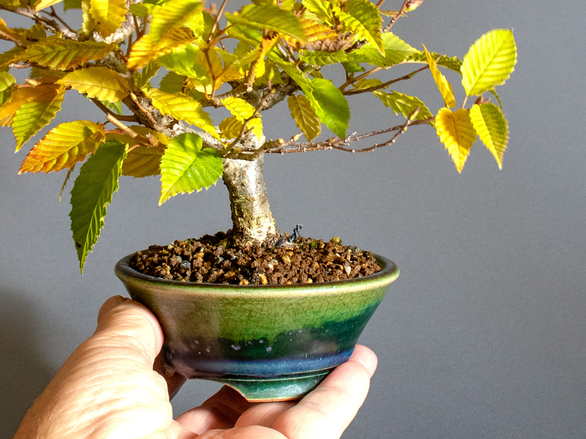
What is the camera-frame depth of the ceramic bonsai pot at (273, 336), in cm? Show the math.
Edges: (114, 271), (398, 271)
Physical size across the view ≈ 9.6 cm
Apparent size = 398 - 114 = 284 px
Focal length ≈ 1270 px
Distance from the camera = focal length · physical size / apparent size = 1270 · 9.6 / 284 = 42.9 cm
